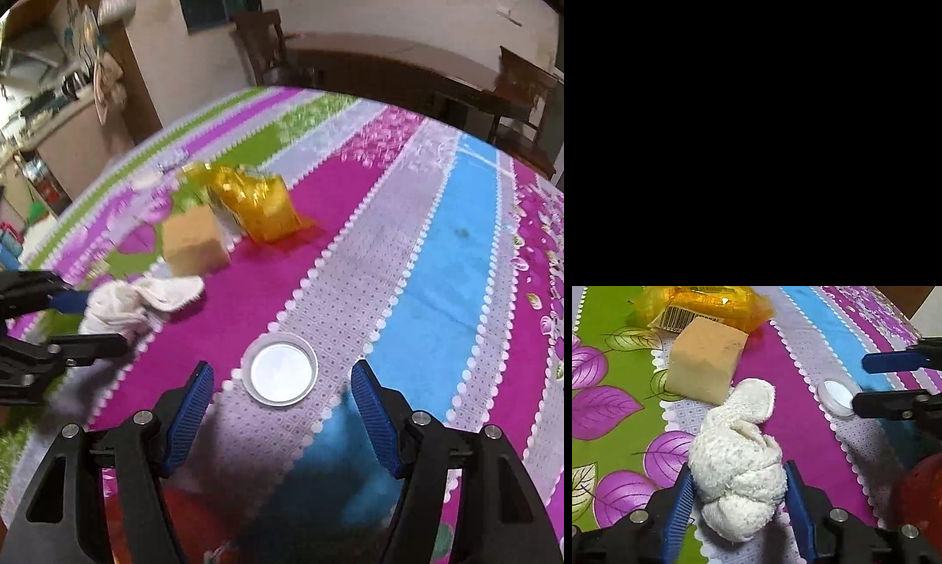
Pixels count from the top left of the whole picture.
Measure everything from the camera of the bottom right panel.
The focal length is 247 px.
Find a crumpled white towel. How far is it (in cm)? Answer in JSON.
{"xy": [737, 453], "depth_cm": 9.7}
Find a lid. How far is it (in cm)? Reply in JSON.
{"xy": [838, 396], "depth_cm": 19.0}
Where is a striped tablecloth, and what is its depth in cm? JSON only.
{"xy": [616, 326], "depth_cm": 16.9}
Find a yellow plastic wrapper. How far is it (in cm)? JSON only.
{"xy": [705, 303], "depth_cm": 16.3}
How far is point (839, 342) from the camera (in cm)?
24.0
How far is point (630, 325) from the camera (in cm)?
17.3
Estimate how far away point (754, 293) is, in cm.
17.7
